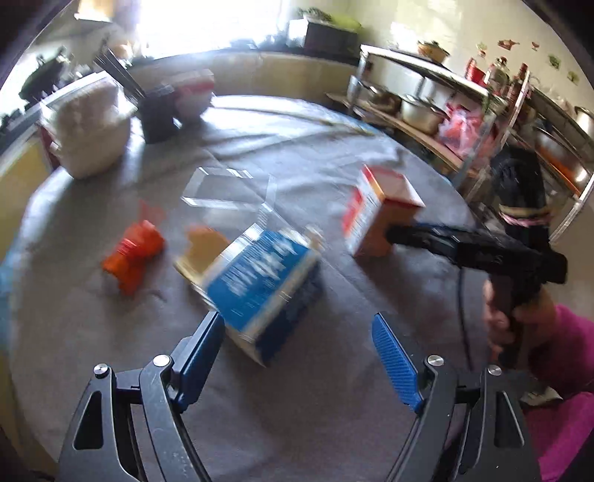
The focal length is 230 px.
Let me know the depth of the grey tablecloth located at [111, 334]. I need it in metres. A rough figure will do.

0.14

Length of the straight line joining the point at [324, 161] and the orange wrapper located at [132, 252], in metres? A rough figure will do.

0.31

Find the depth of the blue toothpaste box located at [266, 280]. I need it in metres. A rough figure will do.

0.15

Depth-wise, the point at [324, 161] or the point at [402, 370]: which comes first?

point at [402, 370]

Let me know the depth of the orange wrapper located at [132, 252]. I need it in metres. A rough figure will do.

0.17

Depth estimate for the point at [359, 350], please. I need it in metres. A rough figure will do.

0.17

